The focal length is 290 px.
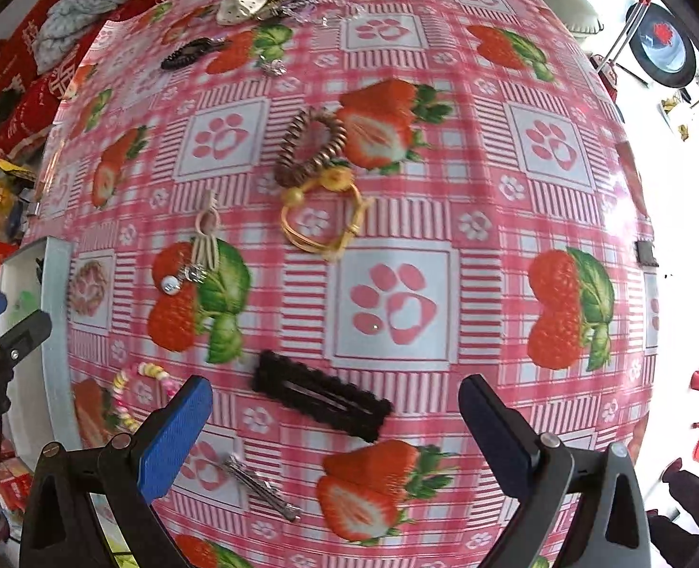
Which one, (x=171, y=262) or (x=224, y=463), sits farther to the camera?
(x=171, y=262)

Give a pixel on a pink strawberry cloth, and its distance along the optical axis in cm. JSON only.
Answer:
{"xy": [390, 303], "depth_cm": 16.1}

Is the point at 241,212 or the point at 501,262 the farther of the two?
the point at 241,212

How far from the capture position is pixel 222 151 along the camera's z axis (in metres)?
0.186

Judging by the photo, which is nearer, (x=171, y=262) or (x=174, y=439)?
(x=174, y=439)

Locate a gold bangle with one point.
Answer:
(324, 225)

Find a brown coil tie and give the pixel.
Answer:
(312, 149)

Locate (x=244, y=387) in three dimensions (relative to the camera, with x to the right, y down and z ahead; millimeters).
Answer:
(-64, 63, 163)

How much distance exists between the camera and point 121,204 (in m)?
0.190

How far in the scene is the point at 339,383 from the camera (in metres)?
0.155

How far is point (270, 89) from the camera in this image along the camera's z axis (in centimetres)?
19.1

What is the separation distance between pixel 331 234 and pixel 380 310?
0.052m

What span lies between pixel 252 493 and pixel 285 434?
0.058m

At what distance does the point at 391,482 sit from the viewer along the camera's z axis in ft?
0.482

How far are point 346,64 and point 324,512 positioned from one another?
0.327 meters

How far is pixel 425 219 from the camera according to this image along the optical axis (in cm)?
16.6

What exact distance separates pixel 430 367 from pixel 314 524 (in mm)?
133

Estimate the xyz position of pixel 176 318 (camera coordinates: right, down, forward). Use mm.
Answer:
(-116, 22, 173)

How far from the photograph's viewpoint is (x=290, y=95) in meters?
0.188

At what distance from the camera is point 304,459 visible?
0.154 meters

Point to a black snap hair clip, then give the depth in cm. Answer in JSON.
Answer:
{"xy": [321, 401], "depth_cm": 15.4}
